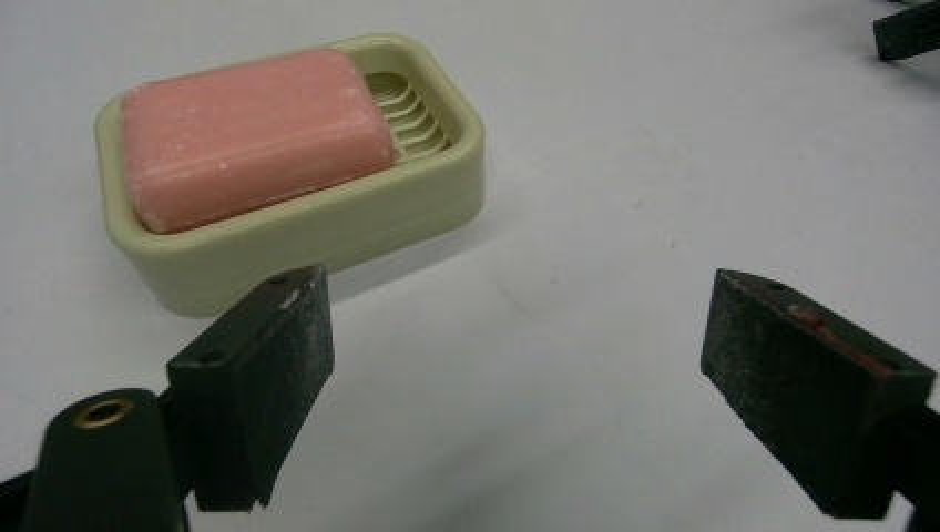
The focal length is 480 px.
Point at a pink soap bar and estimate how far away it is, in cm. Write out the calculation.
Location: (253, 134)
Opposite edges: (124, 168), (373, 100)
Span in pixels = sqrt((373 - 124)^2 + (168 - 100)^2) = 258 px
Actual span ≈ 7.3 cm
Depth = focal length * actual span / span in pixels = 480 * 7.3 / 258 = 13.6 cm
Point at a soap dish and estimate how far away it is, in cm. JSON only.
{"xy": [358, 220], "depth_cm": 15.5}
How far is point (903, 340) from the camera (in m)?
0.164
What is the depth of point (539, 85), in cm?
23.6
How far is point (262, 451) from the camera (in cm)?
7.0
